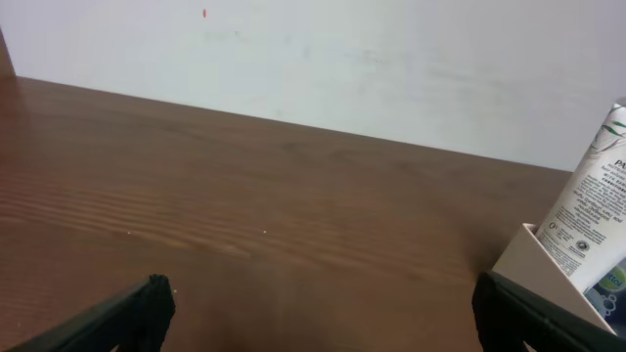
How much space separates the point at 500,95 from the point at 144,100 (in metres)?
0.649

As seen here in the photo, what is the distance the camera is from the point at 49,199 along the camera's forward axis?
33.6cm

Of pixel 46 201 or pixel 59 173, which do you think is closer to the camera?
pixel 46 201

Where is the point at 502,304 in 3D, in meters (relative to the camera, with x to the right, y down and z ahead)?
(0.048, 0.033, 0.081)

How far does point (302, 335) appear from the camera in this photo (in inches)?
10.09

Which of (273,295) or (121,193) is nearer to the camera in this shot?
(273,295)

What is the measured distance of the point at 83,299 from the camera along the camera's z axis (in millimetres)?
251

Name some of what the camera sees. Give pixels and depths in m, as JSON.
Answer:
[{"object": "tube", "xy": [593, 209], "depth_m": 0.231}, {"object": "pale wall", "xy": [342, 58], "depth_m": 0.540}]

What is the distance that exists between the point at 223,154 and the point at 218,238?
0.176 m

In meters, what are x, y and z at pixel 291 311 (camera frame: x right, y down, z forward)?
(-0.020, 0.116, 0.274)

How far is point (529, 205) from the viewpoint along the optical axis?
499 mm

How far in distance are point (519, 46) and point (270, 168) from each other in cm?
45.5

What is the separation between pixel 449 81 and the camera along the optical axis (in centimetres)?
55.5

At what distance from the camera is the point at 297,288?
294mm

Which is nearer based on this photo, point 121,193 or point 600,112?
point 121,193

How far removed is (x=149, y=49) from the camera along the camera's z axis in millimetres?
543

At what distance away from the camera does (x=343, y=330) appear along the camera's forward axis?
26.7 centimetres

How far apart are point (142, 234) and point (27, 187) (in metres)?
0.153
